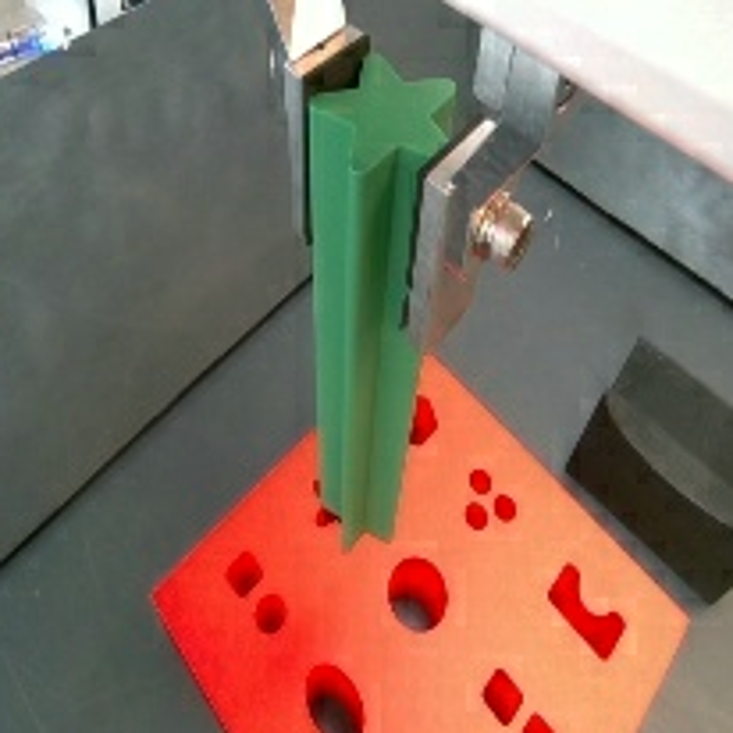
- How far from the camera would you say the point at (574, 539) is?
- 360 mm.
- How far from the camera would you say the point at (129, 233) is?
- 412 mm.
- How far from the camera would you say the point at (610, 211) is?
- 587 mm.
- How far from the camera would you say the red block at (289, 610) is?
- 325 mm.
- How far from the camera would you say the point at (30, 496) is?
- 375 mm.
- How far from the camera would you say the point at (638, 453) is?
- 385 mm.
